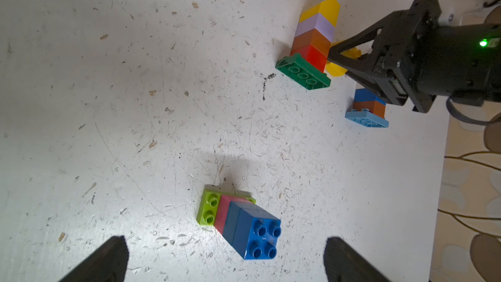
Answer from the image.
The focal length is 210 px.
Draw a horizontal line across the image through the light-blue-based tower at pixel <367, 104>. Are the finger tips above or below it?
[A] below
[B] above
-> [A]
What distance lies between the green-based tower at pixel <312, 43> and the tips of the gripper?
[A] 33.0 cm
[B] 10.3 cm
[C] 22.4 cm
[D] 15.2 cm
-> [C]
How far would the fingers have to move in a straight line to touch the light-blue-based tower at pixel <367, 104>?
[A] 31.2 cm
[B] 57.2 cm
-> [A]
